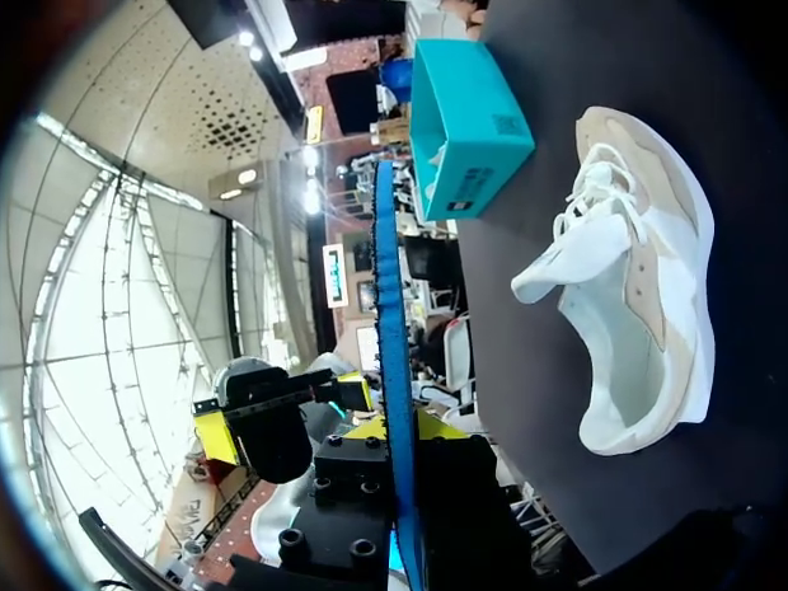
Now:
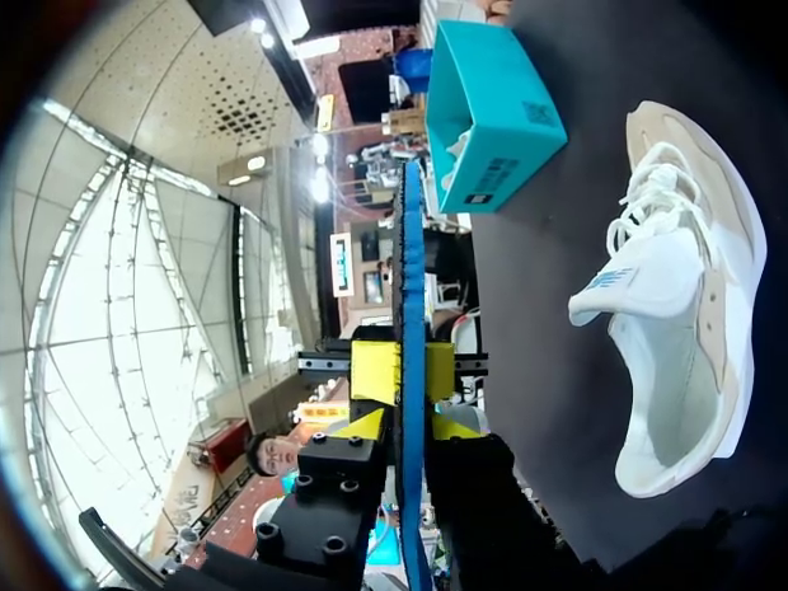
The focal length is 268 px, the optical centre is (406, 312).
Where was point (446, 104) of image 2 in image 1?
[427, 117]
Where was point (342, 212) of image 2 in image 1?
[334, 223]
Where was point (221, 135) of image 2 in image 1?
[212, 149]
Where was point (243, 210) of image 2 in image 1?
[235, 224]
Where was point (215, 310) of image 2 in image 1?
[210, 325]
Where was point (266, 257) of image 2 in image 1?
[259, 270]
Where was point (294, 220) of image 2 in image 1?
[286, 233]
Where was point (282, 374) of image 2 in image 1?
hidden
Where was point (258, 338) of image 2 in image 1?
[254, 351]
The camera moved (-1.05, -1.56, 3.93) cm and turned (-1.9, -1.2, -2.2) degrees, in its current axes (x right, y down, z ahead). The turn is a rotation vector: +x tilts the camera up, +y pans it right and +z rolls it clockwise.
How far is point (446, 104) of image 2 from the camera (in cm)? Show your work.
In image 1: (427, 117)
Lens distortion: too large to triangulate
Depth by eye ≈ 52.7 cm
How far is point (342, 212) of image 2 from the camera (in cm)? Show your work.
In image 1: (334, 223)
Lens distortion: small
Corrected for the turn = (334, 223) rotated by (1.9, 1.2, 2.2) degrees = (343, 211)
Parallax in x = 343 − 342 = 1 px, too small to triangulate
Depth by eye ≈ 654.0 cm
